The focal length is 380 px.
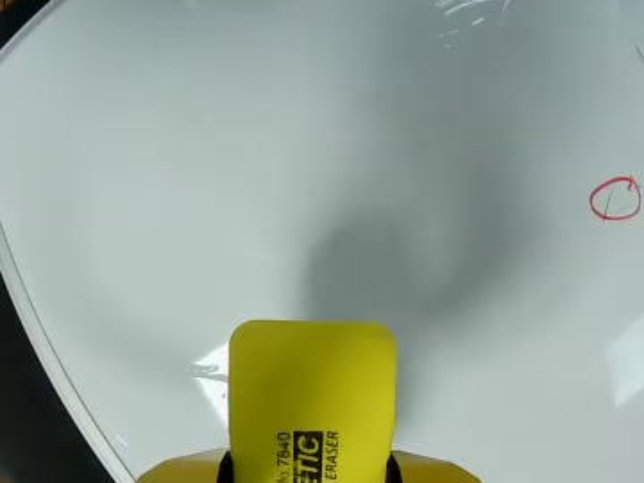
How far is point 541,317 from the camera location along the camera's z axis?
0.173m

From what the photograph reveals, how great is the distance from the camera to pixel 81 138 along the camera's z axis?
18.4 cm

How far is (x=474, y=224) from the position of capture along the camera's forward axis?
17.5 cm

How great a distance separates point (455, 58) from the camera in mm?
174

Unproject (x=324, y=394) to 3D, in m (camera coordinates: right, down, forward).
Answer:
(0.001, 0.039, 0.092)

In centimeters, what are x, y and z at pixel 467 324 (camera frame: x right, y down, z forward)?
(7.3, 4.0, 17.5)

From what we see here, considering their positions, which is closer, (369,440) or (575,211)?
(369,440)

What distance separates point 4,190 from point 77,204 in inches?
2.96

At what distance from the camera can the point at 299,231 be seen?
17.9 cm

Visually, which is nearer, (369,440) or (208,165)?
(369,440)

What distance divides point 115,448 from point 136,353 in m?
0.072

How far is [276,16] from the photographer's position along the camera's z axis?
178 millimetres

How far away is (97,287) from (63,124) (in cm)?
10.4

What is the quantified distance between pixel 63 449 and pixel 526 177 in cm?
33.7

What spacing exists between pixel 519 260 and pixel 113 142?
8.85 inches

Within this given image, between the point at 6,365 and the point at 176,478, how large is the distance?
8.79 inches

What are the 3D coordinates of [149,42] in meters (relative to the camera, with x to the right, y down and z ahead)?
(-0.097, -0.120, 0.182)

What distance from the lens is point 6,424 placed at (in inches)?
7.49

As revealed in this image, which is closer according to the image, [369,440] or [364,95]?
[369,440]

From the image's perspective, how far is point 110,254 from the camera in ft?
0.601

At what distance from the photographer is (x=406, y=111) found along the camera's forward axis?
0.577 ft
